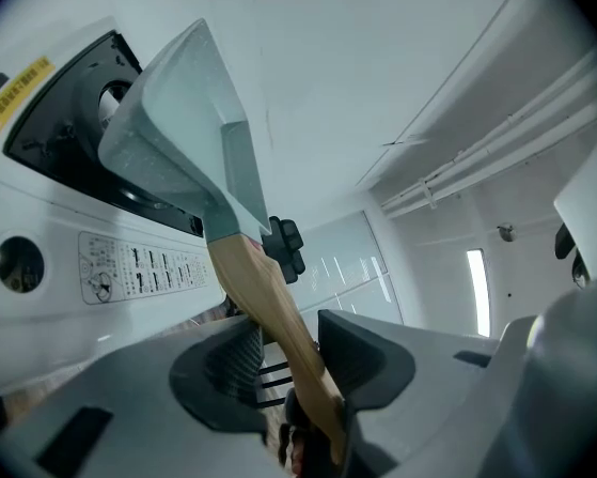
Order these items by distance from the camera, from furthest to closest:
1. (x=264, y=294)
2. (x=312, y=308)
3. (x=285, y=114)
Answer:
(x=312, y=308)
(x=285, y=114)
(x=264, y=294)

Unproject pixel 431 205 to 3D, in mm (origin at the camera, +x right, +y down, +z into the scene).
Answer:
(1619, -388, 1640)

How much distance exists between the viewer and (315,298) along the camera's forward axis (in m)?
2.412

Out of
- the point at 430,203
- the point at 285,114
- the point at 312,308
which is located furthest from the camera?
the point at 312,308

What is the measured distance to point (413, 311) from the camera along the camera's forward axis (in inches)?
99.08

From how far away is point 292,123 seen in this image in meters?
0.675

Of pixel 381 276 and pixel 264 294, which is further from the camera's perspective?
pixel 381 276

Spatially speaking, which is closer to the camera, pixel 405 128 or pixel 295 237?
pixel 405 128

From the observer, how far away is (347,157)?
1268 millimetres

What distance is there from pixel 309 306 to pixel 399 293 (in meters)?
1.611

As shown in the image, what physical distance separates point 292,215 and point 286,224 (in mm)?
681

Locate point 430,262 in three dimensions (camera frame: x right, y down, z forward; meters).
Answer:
(2.553, 0.462, 2.647)

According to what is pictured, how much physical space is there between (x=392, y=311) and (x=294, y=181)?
2678mm

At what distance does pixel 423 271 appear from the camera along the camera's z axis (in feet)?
8.583

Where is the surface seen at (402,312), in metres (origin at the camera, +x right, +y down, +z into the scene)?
(1.846, 1.309, 2.491)

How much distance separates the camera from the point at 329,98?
1.936 ft

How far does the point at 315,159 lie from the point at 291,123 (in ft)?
1.555

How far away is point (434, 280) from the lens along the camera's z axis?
2.622m

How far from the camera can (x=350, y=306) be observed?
8.018 ft

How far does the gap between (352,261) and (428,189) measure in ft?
4.860

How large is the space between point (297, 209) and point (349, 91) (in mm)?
1616

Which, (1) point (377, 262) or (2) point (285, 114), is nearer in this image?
(2) point (285, 114)

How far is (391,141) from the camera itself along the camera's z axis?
120.3 cm
